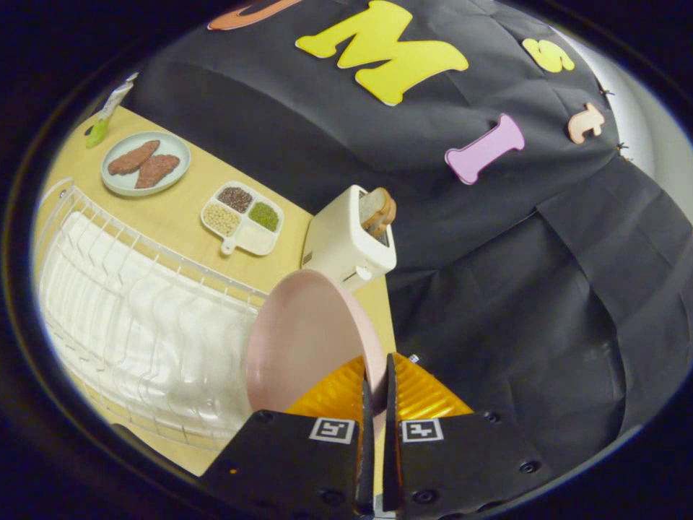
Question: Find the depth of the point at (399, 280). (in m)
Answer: About 1.052 m

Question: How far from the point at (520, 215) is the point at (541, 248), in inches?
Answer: About 7.5 in

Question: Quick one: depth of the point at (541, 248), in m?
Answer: About 0.657 m

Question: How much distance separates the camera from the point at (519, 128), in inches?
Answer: About 17.9 in

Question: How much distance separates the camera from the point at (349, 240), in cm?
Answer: About 41.5 cm

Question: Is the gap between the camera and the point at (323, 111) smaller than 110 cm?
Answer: Yes

